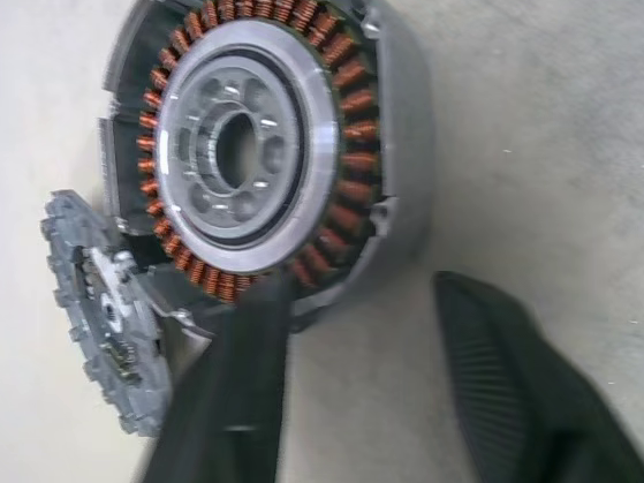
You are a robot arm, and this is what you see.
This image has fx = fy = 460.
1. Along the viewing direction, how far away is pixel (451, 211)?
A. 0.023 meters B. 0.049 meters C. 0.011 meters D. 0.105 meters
D.
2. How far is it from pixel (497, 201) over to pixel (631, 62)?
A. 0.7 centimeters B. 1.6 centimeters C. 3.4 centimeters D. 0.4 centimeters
C.
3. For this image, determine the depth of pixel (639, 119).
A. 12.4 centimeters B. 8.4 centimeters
B.
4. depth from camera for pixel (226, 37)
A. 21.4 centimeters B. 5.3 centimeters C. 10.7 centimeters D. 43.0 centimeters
C.
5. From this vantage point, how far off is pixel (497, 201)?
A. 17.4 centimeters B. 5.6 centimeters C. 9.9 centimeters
C.
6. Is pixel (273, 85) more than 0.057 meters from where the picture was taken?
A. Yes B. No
A.
